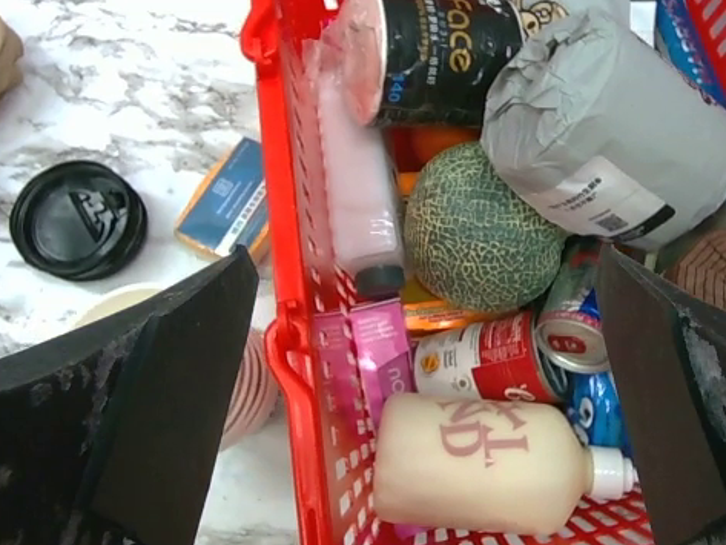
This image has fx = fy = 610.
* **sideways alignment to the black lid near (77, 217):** left: 29.1 centimetres
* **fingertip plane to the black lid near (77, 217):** 21.5 centimetres
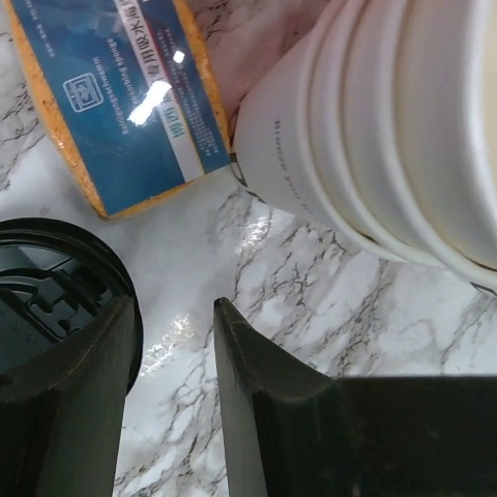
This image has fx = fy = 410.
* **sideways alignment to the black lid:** left: 6.3 centimetres
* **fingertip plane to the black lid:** 1.5 centimetres
